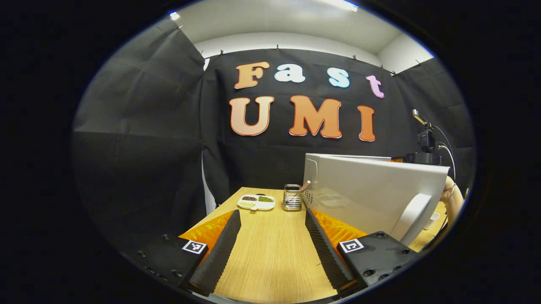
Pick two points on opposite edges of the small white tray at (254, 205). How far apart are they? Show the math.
Physical span ≈ 16.5 cm
Edges: (237, 201), (275, 203)
Span in pixels = sqrt((275 - 237)^2 + (203 - 201)^2) = 38 px
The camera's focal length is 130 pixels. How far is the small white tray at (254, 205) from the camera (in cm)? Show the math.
Depth = focal length * physical span / span in pixels = 130 * 16.5 / 38 = 56.4 cm
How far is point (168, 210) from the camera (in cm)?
51.5
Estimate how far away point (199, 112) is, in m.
0.855
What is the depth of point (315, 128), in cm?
85.1
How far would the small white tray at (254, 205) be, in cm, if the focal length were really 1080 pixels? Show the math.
Depth = focal length * physical span / span in pixels = 1080 * 16.5 / 38 = 468.9 cm
